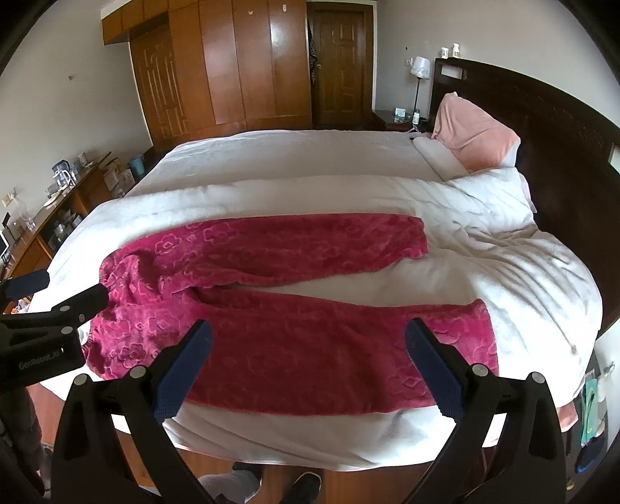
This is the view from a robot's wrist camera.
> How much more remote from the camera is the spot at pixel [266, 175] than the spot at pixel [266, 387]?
708 mm
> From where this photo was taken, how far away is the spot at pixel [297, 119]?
2446 mm
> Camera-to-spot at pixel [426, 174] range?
1040 mm
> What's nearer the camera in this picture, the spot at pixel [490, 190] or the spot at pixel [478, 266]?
The spot at pixel [478, 266]
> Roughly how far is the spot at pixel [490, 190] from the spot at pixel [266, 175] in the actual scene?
924 mm
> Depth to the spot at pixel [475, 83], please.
824 mm
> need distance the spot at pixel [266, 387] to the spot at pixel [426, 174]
1131 mm
